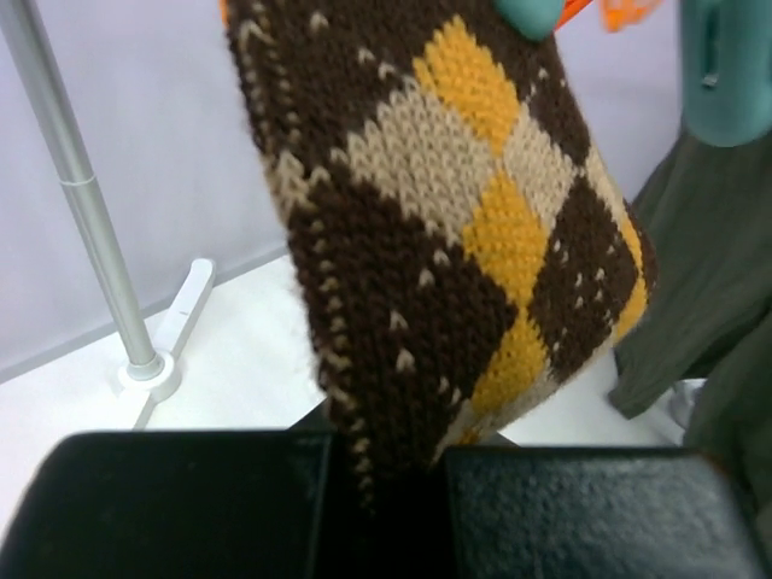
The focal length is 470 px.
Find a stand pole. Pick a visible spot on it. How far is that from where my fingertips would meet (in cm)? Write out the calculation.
Where the fingertips would meet: pixel (395, 351), depth ~ 14.9 cm
Stand pole: pixel (25, 35), depth ~ 27.2 cm
Ahead = object depth - fingertip depth = 27.2 - 14.9 = 12.3 cm
Right of the fingertips ~ -21.5 cm
Down from the fingertips ~ -16.8 cm
Total distance = sqrt(ahead**2 + right**2 + down**2) = sqrt(12.3**2 + (-21.5)**2 + (-16.8)**2) = 29.9 cm
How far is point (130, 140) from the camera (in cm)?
48.8
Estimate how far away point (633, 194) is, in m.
0.664
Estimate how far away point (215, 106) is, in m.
0.533
